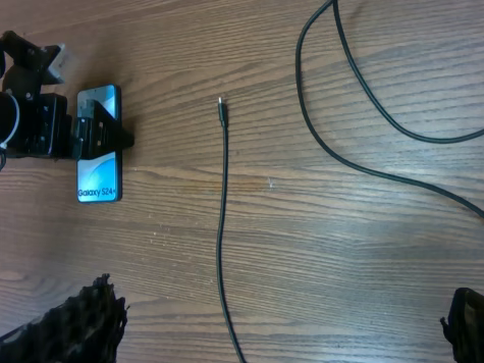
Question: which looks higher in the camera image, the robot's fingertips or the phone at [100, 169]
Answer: the phone at [100, 169]

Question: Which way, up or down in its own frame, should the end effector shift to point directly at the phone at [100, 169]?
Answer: down

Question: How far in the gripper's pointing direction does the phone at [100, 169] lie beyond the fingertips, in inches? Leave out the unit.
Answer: 13.1

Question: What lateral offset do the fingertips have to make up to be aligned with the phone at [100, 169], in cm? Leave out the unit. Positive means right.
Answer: -25.6

